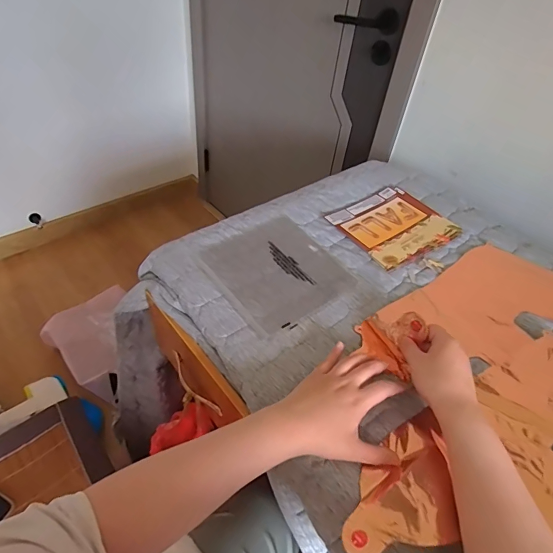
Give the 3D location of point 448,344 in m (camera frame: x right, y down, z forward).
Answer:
(0.204, 0.080, 0.471)

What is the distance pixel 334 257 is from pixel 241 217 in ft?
0.598

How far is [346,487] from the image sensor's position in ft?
1.399

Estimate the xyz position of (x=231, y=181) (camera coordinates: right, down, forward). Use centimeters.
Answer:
(-21.9, -46.1, 192.9)

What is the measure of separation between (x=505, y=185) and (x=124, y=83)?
1.544 m

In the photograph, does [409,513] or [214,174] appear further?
[214,174]

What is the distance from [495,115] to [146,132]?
150.6cm

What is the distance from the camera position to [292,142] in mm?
1805

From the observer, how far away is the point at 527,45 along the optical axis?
79.5 centimetres

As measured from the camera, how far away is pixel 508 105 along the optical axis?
33.72 inches

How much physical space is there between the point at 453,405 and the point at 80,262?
1.530 meters

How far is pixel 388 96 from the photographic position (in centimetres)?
98.9

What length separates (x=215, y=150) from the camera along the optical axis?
1813mm

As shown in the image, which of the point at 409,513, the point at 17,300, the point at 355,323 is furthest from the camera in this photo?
the point at 17,300

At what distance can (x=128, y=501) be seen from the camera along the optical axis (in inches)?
15.03

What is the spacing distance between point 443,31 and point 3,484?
121.5 centimetres

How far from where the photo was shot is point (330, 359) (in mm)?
501

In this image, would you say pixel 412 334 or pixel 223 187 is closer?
pixel 412 334

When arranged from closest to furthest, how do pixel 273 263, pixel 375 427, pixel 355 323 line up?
pixel 375 427 → pixel 355 323 → pixel 273 263

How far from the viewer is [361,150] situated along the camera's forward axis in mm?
1143

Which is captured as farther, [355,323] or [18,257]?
[18,257]

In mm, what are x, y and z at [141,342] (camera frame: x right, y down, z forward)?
(-260, 128, 767)

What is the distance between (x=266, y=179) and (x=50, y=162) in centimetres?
91.0
